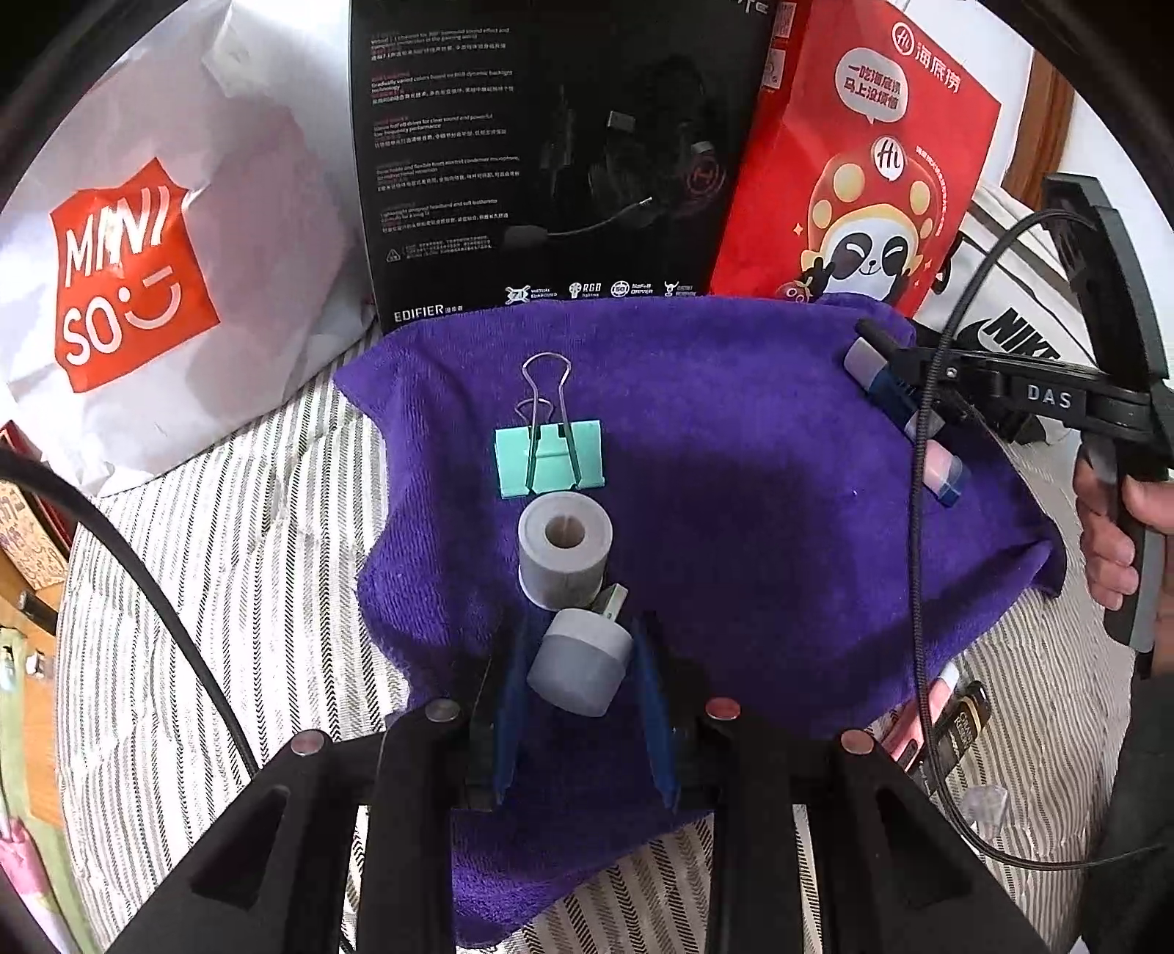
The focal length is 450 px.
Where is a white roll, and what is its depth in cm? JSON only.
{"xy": [564, 531], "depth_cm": 14.1}
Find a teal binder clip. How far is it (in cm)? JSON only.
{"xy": [544, 455], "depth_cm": 17.1}
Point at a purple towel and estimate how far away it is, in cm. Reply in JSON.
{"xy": [756, 494], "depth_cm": 18.8}
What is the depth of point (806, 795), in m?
0.062
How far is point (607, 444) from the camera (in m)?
0.195
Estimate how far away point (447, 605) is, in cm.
11.5
